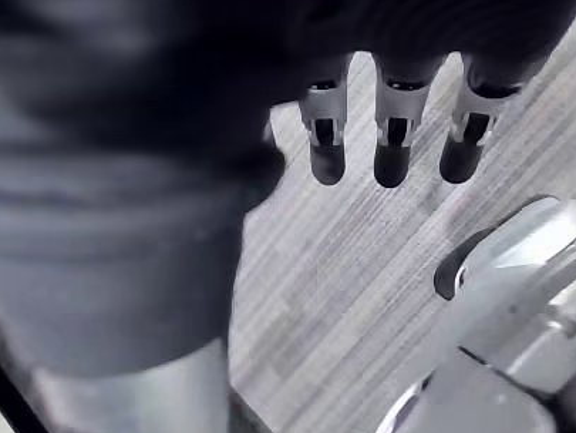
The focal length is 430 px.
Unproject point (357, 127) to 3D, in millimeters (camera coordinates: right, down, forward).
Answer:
(98, -123, 609)

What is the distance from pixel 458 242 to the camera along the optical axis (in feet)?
1.79

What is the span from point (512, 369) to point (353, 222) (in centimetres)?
47.7

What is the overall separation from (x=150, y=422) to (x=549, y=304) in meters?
0.13

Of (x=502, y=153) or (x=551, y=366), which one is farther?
(x=502, y=153)

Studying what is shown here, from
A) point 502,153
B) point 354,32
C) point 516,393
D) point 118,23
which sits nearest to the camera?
point 118,23

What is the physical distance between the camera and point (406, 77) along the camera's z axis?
122 mm

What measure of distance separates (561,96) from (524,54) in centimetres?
52.7

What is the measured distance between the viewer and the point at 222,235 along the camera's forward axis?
6.3 cm

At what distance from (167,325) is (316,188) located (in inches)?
22.44

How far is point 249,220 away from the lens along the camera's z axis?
669mm

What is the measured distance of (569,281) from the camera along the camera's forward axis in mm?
143

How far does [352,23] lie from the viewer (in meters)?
0.07

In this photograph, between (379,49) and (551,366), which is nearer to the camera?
(379,49)

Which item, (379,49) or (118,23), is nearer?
(118,23)

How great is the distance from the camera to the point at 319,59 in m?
0.07

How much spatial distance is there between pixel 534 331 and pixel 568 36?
52.1cm

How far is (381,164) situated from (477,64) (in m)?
0.10

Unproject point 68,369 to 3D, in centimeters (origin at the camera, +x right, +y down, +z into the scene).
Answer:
(-3.3, 2.3, 6.7)

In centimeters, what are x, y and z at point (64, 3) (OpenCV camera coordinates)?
(-2.1, -2.0, 4.5)

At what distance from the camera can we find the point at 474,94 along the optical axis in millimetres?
116

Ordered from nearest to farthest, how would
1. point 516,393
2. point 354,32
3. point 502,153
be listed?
point 354,32
point 516,393
point 502,153

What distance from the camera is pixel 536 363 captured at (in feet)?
0.41
